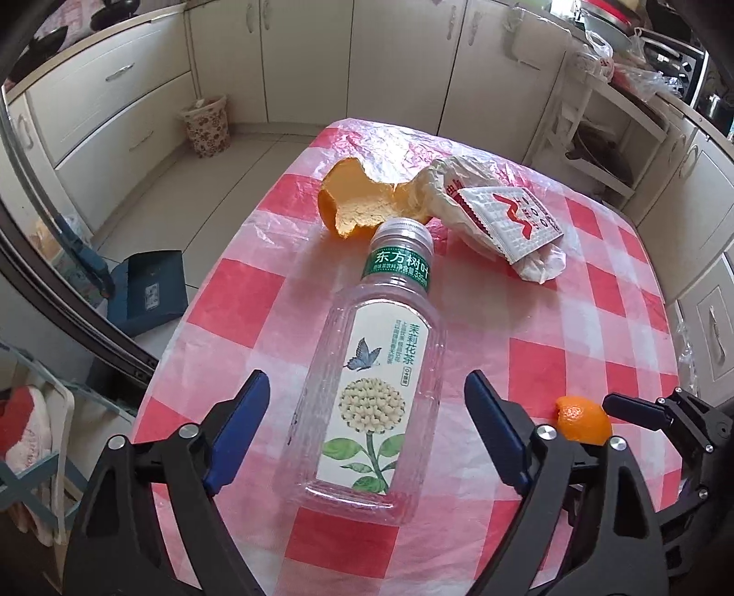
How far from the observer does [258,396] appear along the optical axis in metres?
0.10

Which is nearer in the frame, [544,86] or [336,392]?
[336,392]

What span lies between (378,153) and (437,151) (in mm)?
76

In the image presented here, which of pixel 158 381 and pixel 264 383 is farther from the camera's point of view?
pixel 158 381

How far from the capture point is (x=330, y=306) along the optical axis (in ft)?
0.60

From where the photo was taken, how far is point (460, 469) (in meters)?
0.13

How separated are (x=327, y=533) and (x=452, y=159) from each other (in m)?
0.27

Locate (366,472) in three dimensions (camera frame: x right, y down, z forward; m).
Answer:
(0.001, 0.065, 0.091)

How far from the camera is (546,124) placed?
0.72 meters

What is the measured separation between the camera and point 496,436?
0.258ft

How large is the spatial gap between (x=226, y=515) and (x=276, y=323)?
122mm

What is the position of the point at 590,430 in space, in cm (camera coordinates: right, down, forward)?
(14.7, 8.6, 12.4)

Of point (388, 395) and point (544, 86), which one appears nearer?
point (388, 395)

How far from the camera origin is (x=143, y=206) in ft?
2.69

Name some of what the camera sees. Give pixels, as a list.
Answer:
- clear plastic bottle (374, 404)

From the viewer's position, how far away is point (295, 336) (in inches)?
6.62

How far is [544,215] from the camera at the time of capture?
242 millimetres

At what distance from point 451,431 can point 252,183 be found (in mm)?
1005
